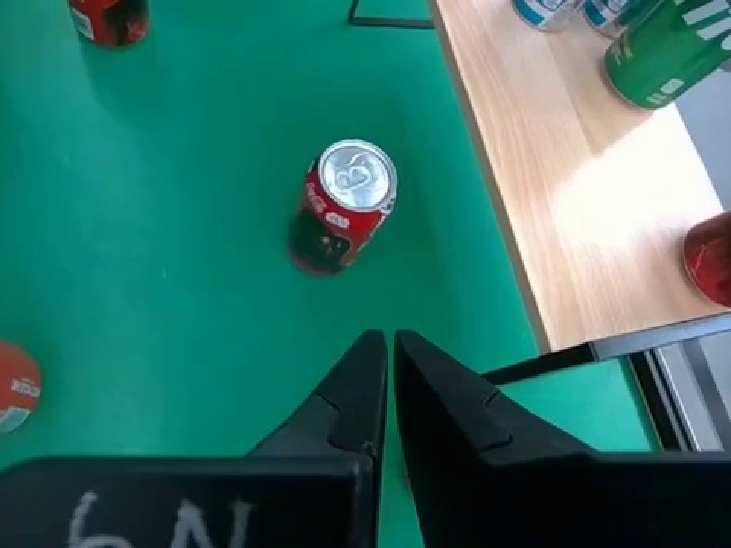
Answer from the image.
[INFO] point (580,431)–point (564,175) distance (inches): 9.6
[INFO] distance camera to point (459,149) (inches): 20.5
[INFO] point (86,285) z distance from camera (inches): 14.6
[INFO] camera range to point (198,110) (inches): 17.6
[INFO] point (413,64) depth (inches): 21.3
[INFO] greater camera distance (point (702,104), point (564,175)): point (702,104)
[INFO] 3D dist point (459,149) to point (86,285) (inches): 14.7
